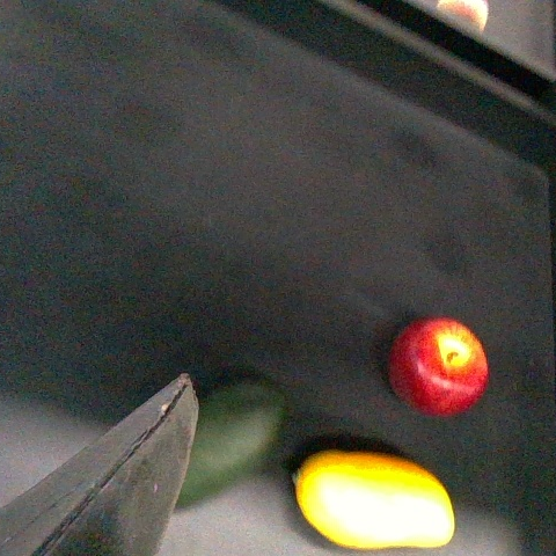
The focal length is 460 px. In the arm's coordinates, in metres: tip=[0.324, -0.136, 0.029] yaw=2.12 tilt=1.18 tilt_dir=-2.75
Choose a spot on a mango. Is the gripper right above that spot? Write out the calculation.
Mango: pixel (373, 502)
Going straight down, the gripper lands at: (208, 537)
Gap right in the image ≈ 0.106 m
Gap up in the image ≈ 0.023 m
Image right, in the arm's axes = (cos(yaw), sin(yaw)) = (cos(2.12), sin(2.12)) = (-0.522, 0.853)
Image up, in the arm's axes = (-sin(yaw), cos(yaw)) = (-0.853, -0.522)
Move = gap right × image right + gap up × image up = 0.106 × (-0.522, 0.853) + 0.023 × (-0.853, -0.522) = (-0.075, 0.078) m
Target = tip + move = (0.324, -0.136) + (-0.075, 0.078) = (0.249, -0.058) m
Length of the move = √((-0.075)² + 0.078²) = 0.108 m
Lined up (within 0.02 m)? 0.108 ≥ 0.02, so no
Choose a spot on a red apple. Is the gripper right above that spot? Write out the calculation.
Red apple: pixel (438, 365)
Going straight down, the gripper lands at: (208, 537)
Gap right in the image ≈ 0.158 m
Gap up in the image ≈ 0.128 m
Image right, in the arm's axes = (cos(yaw), sin(yaw)) = (cos(2.12), sin(2.12)) = (-0.522, 0.853)
Image up, in the arm's axes = (-sin(yaw), cos(yaw)) = (-0.853, -0.522)
Move = gap right × image right + gap up × image up = 0.158 × (-0.522, 0.853) + 0.128 × (-0.853, -0.522) = (-0.192, 0.068) m
Target = tip + move = (0.324, -0.136) + (-0.192, 0.068) = (0.132, -0.068) m
Length of the move = √((-0.192)² + 0.068²) = 0.204 m
Lined up (within 0.02 m)? 0.204 ≥ 0.02, so no
